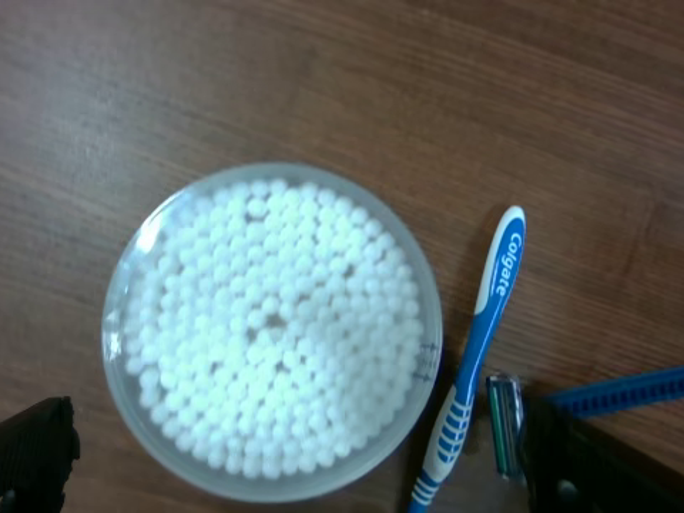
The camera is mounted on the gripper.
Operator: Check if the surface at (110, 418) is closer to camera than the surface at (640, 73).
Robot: Yes.
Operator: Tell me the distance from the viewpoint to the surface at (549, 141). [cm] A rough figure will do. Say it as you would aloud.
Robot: Twenty-one centimetres.
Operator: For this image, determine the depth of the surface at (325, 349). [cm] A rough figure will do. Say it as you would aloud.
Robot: Eleven centimetres.
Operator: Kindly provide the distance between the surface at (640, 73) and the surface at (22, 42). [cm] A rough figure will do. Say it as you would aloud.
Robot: Twenty-six centimetres.
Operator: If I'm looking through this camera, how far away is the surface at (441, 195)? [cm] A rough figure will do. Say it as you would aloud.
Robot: Twenty centimetres.
